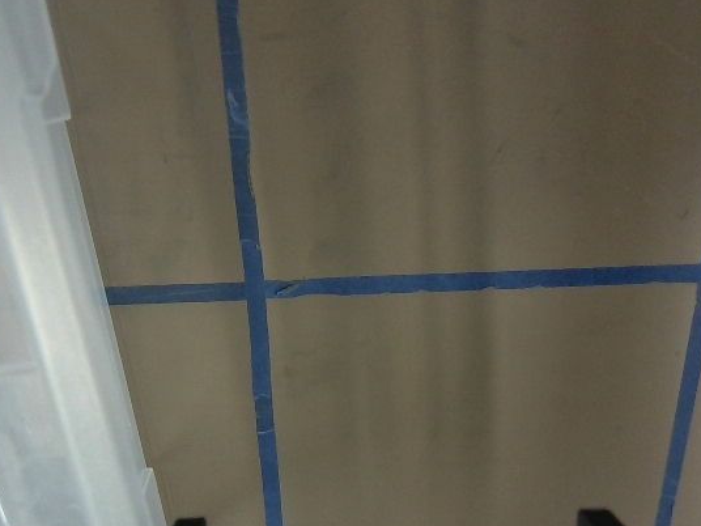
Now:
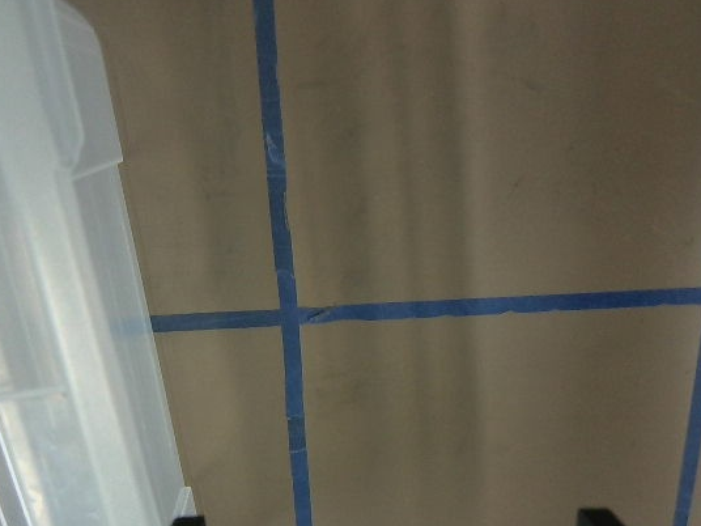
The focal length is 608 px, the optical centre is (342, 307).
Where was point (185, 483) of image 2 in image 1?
[146, 464]
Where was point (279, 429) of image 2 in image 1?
[245, 409]
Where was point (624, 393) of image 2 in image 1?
[610, 375]
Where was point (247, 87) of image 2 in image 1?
[206, 38]
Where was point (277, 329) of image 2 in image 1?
[243, 303]
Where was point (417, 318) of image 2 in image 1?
[392, 294]
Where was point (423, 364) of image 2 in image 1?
[397, 342]
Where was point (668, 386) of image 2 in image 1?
[657, 369]
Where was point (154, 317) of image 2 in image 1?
[110, 288]
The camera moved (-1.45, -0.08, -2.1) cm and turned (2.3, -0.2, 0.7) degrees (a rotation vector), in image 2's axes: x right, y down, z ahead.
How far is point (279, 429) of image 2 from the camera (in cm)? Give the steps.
Same point in image 1: (245, 409)
Lens distortion: small
Without the rotation = (245, 409) rotated by (-2.3, 0.2, -0.7) degrees = (248, 435)
Parallax in x = 248 − 279 = -31 px
Pixels from centre = 248 − 342 = -94 px
Depth = (focal length × move right − pixels from centre × move ahead) / parallax = (608 × (-1.45) − (-94) × (-2.1)) / (-31) = (-881.6 − 197.4) / (-31) = -1079 / (-31) = 34.8 cm
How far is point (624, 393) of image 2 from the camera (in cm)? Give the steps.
Same point in image 1: (610, 375)
Lens distortion: small
Without the rotation = (610, 375) rotated by (-2.3, 0.2, -0.7) degrees = (615, 397)
Parallax in x = 615 − 624 = -9 px, too small to triangulate
Estimated depth ≈ 35.2 cm
